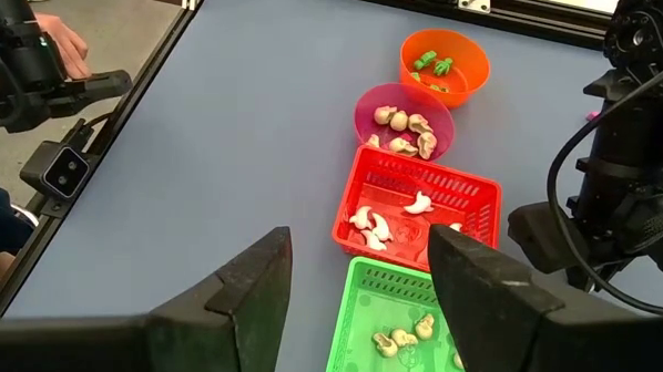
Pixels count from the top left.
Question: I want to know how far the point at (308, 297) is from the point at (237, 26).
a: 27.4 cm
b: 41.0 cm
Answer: b

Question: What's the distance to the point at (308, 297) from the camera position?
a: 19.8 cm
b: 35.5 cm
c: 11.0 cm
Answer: b

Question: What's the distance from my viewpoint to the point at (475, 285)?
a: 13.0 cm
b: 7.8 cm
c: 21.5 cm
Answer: b

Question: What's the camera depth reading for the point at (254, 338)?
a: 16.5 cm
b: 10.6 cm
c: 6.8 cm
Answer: c

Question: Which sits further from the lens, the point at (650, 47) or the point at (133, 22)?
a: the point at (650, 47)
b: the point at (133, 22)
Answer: b

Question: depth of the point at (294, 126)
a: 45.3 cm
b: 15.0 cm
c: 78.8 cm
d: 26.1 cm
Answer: a

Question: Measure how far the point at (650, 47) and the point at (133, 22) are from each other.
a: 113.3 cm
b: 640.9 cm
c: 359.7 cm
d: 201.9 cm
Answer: d

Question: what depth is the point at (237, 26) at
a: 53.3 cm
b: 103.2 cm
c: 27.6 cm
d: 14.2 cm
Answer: a

